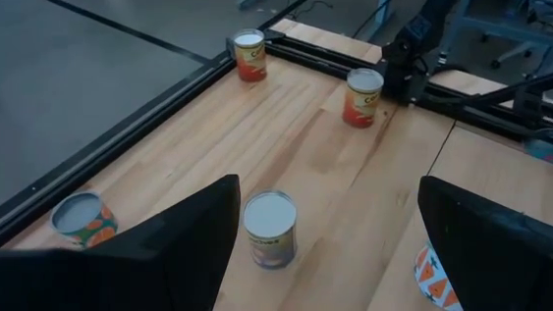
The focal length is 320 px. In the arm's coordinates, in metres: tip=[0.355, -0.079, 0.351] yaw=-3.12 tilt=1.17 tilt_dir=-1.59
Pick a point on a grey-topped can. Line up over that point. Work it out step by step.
Grey-topped can: pixel (270, 228)
Where the gripper would land: below the picture
Offset right in the picture ≈ -0.032 m
Offset up in the picture ≈ 0.139 m
Picture right, in the arm's axes = (cos(yaw), sin(yaw)) = (cos(-3.12), sin(-3.12)) = (-1.000, -0.022)
Picture up, in the arm's axes = (-sin(yaw), cos(yaw)) = (0.022, -1.000)
Move = offset right * picture right + offset up * picture up = -0.032 * (-1.000, -0.022) + 0.139 * (0.022, -1.000) = (0.035, -0.138) m
Goal = tip + move = (0.355, -0.079) + (0.035, -0.138) = (0.390, -0.217) m
Distance to move = sqrt(0.035^2 + (-0.138)^2) = 0.142 m
Lined up to begin with (within 0.02 m)? 0.142 >= 0.02, so no
